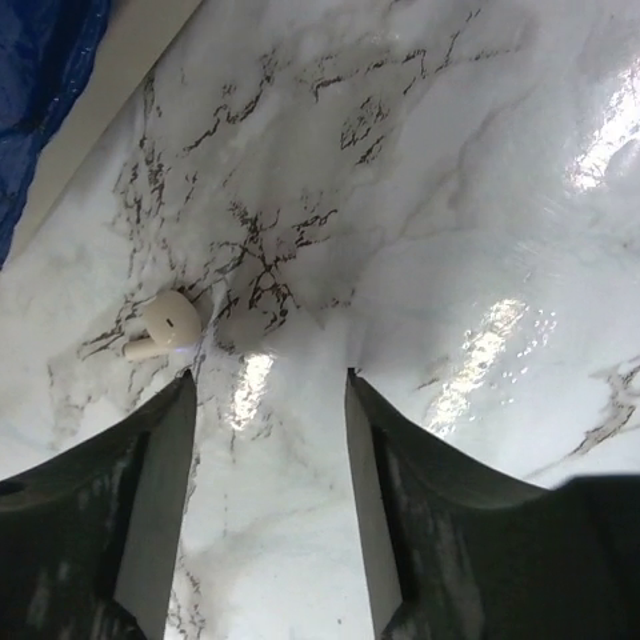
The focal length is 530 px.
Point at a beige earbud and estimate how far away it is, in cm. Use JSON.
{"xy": [171, 319], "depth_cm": 15.0}
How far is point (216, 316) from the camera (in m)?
0.161
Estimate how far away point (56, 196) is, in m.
0.145
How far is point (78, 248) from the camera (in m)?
0.161
